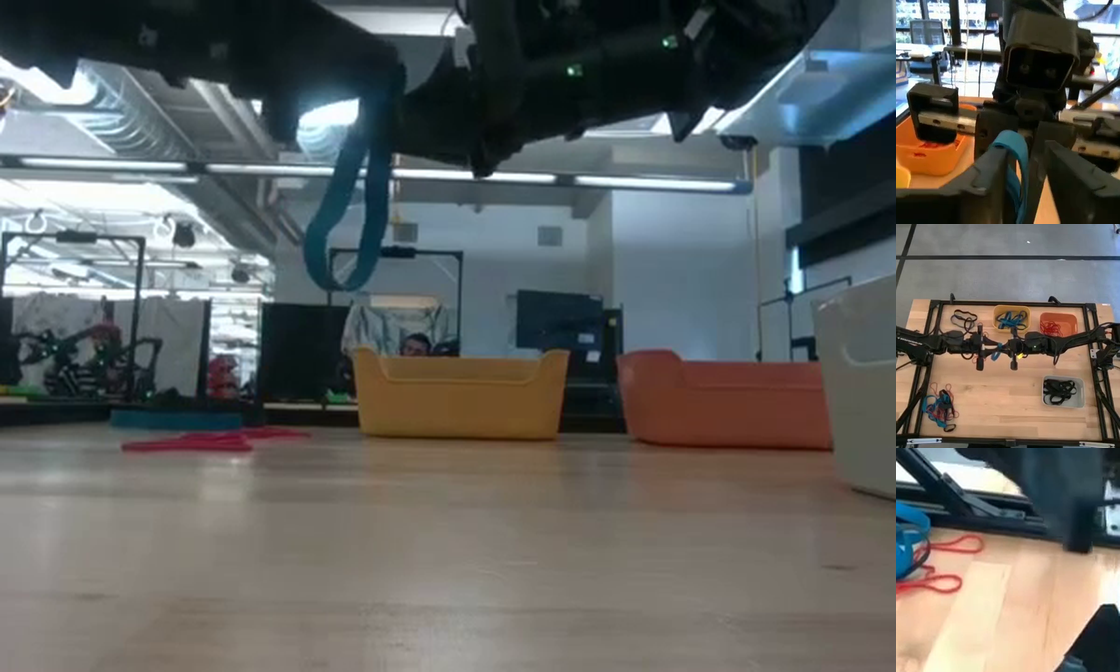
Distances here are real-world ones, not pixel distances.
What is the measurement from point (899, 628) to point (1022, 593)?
4.74 inches

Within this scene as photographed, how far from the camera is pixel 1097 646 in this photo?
7.7 cm

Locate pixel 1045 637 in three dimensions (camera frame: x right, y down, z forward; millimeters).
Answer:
(36, 71, 370)

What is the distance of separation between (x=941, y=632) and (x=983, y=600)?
55 mm

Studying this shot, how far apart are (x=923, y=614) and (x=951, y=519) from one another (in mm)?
155

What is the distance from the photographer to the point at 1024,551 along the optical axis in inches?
19.01

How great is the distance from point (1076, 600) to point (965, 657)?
0.421 ft

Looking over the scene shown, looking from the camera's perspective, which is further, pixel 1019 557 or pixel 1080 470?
pixel 1019 557

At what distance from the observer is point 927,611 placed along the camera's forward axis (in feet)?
1.307

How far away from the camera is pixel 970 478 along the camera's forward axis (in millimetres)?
625

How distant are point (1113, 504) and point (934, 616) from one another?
0.867 feet

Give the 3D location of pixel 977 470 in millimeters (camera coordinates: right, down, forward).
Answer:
(-45, -140, 654)

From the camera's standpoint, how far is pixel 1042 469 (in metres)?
0.072

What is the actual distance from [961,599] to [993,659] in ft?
0.277

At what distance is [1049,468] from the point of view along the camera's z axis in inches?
2.63

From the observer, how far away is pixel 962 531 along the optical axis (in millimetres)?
514

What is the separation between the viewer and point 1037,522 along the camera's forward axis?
19.74 inches

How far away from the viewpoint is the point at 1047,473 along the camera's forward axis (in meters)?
0.068

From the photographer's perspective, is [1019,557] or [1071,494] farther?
[1019,557]

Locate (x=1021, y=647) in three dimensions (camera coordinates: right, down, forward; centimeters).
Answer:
(1.3, 7.7, 36.0)
